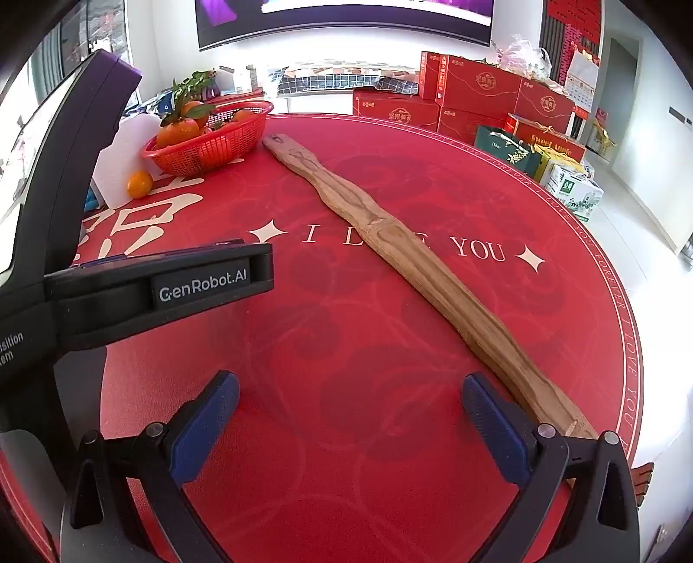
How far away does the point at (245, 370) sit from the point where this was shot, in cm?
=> 11.9 centimeters.
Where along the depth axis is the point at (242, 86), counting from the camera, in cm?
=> 121.5 centimeters.
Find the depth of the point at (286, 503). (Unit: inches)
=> 3.3 inches.
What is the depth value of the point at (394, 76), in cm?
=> 108.1 centimeters.
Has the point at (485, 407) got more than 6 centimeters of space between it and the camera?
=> Yes.
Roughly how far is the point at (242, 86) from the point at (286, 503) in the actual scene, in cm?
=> 193.2 centimeters.
